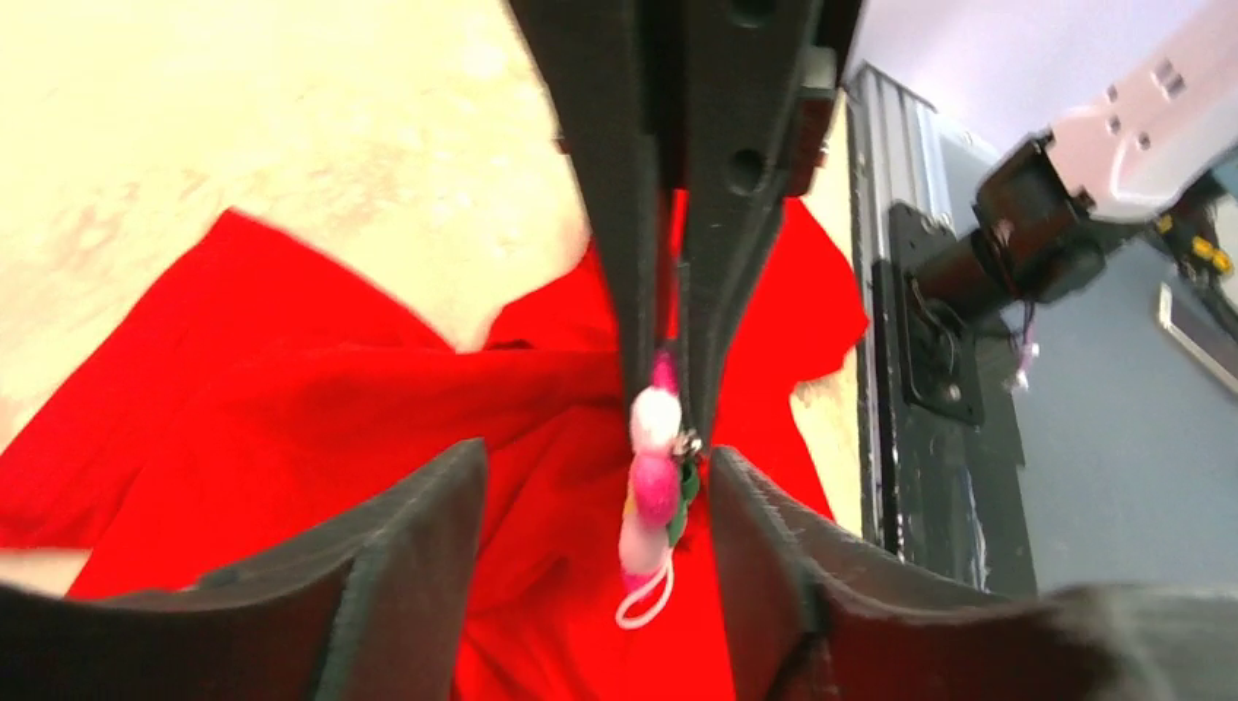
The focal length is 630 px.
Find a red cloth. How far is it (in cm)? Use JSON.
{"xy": [269, 393], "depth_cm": 23.2}
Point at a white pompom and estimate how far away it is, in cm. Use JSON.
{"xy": [656, 408], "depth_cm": 15.1}
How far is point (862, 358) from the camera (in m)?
0.444
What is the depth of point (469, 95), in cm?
38.6
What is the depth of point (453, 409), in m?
0.270
